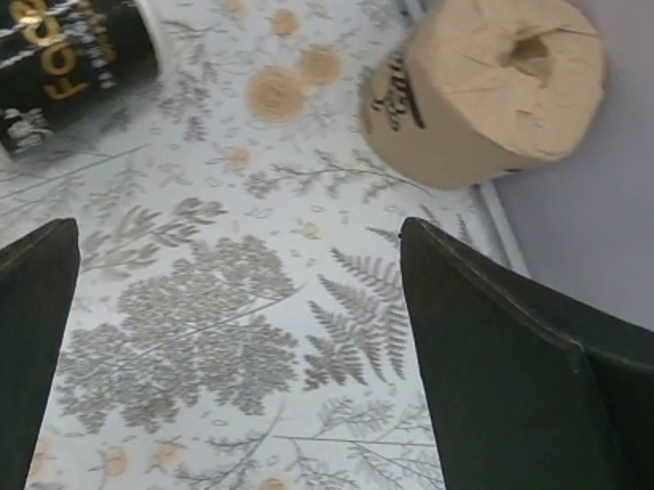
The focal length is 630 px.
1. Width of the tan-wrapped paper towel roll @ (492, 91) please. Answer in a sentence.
Measured across, the tan-wrapped paper towel roll @ (492, 91) comes to 139 mm.
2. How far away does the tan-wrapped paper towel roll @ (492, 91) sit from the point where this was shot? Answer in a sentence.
Looking through the camera, the tan-wrapped paper towel roll @ (492, 91) is about 330 mm away.
